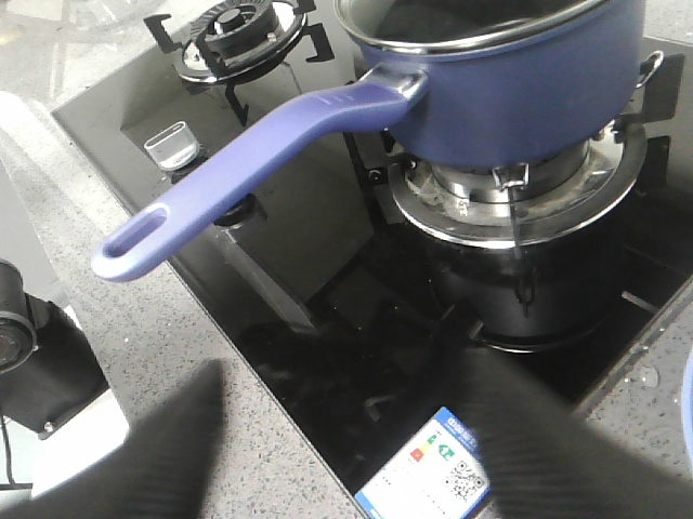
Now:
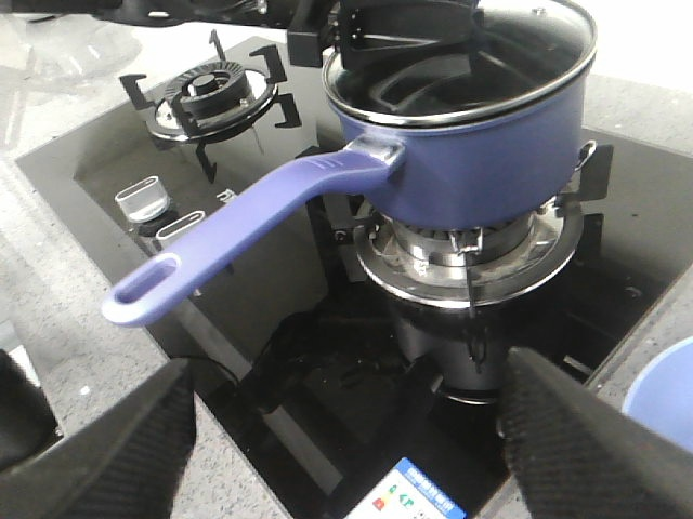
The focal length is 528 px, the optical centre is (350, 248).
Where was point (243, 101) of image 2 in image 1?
[270, 35]
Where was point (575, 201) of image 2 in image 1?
[637, 123]
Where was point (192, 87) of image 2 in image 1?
[218, 24]
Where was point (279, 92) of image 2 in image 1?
[309, 23]
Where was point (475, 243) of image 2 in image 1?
[520, 177]
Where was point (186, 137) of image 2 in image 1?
[215, 79]
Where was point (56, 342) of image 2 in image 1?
[98, 293]
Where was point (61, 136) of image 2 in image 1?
[93, 86]
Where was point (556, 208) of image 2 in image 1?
[614, 132]
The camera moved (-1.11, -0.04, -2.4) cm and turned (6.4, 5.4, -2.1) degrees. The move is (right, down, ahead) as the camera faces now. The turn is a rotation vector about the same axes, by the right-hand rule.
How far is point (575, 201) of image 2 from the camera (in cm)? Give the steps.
Same point in image 1: (637, 123)
Lens distortion: small
Without the rotation = (637, 123) rotated by (-6.4, -5.4, 2.1) degrees = (574, 197)
Parallax in y = 197 − 201 = -4 px, too small to triangulate
Depth by eye ≈ 40.6 cm
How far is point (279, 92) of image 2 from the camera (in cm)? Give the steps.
Same point in image 1: (309, 23)
Lens distortion: small
Without the rotation = (309, 23) rotated by (-6.4, -5.4, 2.1) degrees = (268, 86)
Parallax in x = 268 − 279 = -11 px
Pixels from centre = 268 − 350 = -82 px
Depth = (focal length × move right − pixels from centre × move ahead) ÷ parallax = (528 × (-1.11) − (-82) × (-2.4)) ÷ (-11) = (-586.08 − 196.8) ÷ (-11) = -782.88 ÷ (-11) = 71.2 cm
